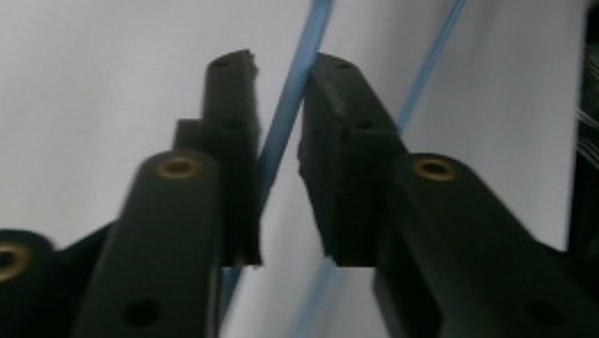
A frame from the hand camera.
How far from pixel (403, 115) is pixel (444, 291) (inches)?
7.6 inches

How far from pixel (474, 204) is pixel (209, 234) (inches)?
1.5 inches

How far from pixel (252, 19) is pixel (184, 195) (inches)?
7.5 inches

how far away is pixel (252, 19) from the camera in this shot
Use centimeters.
24.7 centimeters

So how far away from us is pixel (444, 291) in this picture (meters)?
0.065 meters

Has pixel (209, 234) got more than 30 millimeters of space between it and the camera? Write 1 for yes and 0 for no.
1

